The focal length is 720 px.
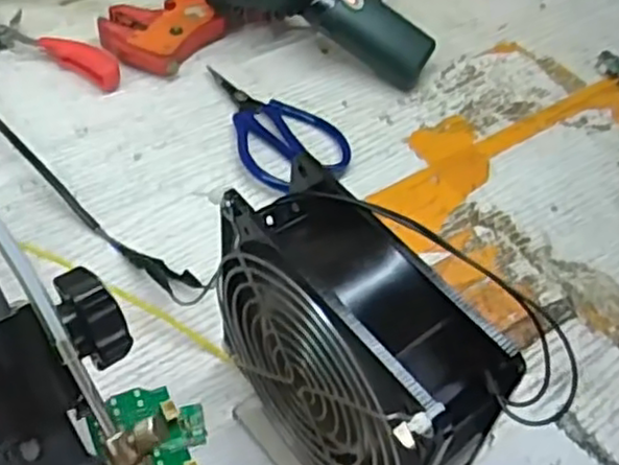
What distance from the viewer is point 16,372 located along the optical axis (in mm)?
192

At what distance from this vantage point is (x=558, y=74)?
53.0 cm

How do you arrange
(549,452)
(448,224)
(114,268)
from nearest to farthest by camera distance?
1. (549,452)
2. (114,268)
3. (448,224)

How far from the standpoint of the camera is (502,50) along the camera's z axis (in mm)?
544

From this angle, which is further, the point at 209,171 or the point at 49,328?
the point at 209,171

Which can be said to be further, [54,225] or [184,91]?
[184,91]

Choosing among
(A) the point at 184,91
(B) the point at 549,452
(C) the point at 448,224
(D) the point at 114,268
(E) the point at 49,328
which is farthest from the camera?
(A) the point at 184,91

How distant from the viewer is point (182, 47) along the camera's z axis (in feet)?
1.621

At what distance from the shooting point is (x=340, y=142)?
46.1 cm

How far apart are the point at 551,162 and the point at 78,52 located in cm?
32.3

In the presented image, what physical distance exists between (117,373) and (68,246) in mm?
84

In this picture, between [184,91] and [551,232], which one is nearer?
[551,232]

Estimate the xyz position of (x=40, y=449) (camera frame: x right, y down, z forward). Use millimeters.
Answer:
(-70, 56, 192)

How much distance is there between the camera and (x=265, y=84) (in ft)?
1.639

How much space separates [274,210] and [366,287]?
0.055m

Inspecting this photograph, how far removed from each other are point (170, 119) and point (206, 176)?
0.057 metres

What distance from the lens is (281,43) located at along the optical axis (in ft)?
1.737

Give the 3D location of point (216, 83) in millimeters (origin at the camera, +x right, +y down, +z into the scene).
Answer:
(-64, -103, 491)

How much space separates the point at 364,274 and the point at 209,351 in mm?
143

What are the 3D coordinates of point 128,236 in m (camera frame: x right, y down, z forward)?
(-0.102, 0.002, 0.410)

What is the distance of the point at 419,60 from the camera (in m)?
0.489

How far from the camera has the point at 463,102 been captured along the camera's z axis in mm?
504

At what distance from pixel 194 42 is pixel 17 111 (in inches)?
5.04
